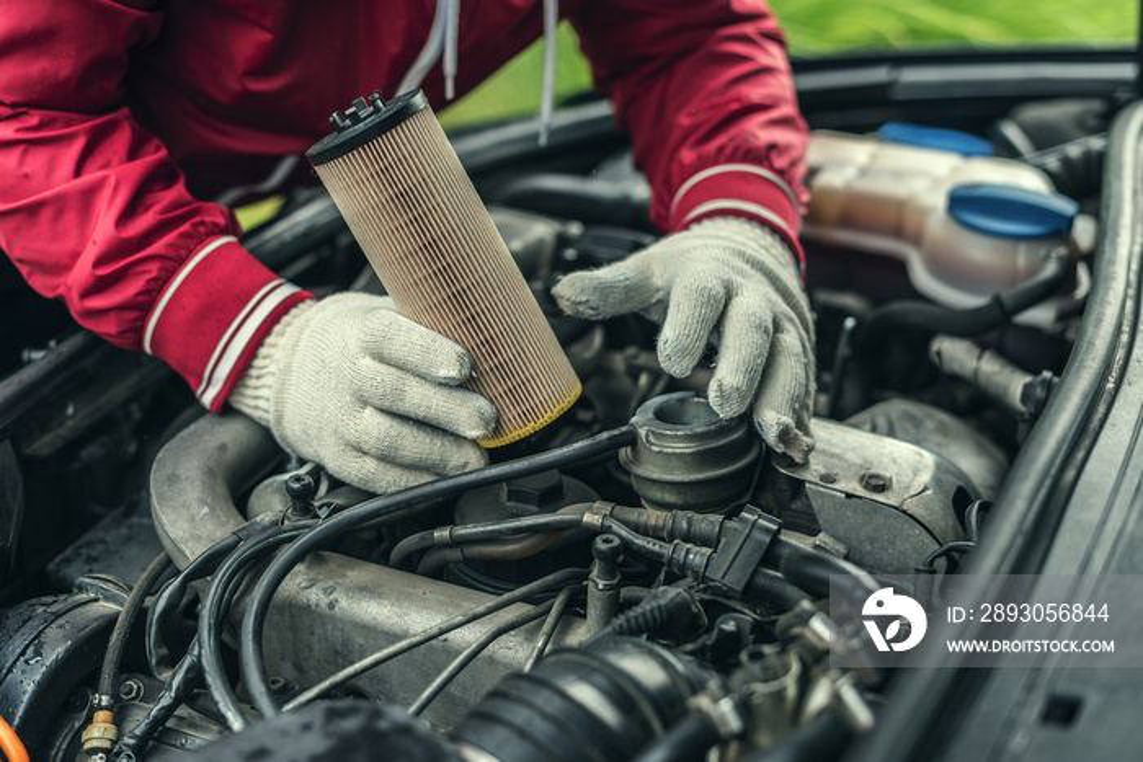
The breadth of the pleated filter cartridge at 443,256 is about 0.058 metres.
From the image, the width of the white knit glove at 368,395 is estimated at 0.122 metres.
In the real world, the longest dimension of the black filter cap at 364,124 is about 0.061 metres.
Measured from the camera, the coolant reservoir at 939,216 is 1.015 metres away.
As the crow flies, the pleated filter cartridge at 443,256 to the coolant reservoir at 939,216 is 0.431 metres.
